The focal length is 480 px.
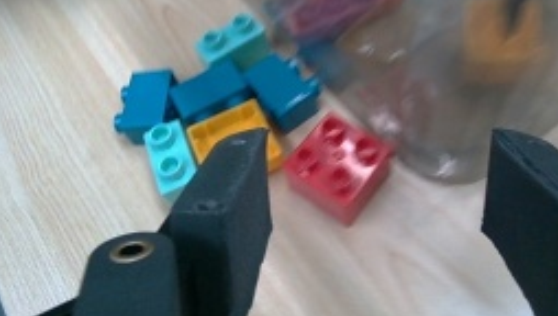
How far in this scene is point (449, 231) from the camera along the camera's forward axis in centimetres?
18.0

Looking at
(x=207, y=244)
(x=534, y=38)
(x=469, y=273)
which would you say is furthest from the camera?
(x=469, y=273)

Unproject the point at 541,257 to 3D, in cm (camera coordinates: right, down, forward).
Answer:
(4.4, 1.7, 7.6)

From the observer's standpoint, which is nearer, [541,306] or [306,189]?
[541,306]

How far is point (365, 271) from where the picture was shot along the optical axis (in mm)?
179

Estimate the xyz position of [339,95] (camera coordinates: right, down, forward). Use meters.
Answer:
(0.027, -0.028, 0.212)

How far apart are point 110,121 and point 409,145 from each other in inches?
5.65

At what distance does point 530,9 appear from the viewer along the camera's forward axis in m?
0.08

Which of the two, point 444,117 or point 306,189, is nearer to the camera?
point 444,117

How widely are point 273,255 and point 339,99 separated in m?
0.07

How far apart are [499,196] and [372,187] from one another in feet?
0.32

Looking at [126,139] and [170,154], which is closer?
[170,154]

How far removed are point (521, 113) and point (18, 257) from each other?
20.2 centimetres

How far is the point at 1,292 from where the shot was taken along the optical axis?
0.671 ft

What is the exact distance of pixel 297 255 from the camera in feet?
0.61

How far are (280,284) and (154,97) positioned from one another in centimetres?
10.0

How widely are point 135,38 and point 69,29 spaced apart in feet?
0.14

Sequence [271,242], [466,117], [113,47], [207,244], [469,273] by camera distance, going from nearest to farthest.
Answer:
[207,244] → [466,117] → [469,273] → [271,242] → [113,47]

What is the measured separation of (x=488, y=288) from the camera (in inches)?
6.58

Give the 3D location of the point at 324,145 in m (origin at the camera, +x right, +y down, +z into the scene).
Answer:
(0.018, -0.005, 0.187)

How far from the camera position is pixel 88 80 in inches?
10.06

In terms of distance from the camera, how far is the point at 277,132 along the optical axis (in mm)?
218

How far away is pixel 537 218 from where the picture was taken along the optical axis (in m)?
0.08
